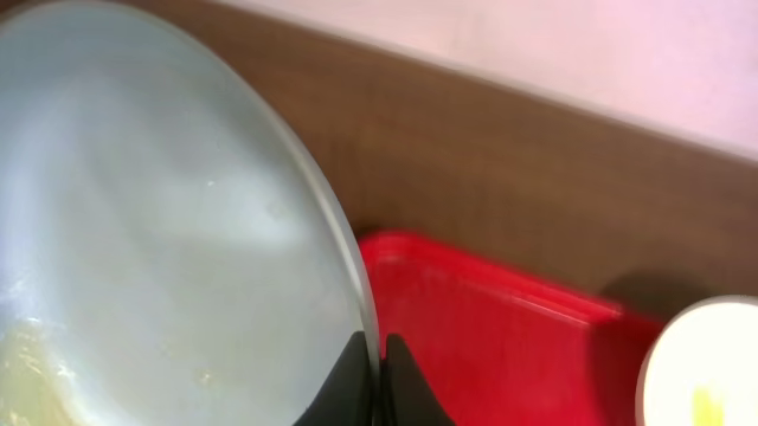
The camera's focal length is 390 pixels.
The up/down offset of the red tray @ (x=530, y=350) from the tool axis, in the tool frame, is 5.6 in down.
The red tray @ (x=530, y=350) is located 9.2 in from the end effector's fingertips.
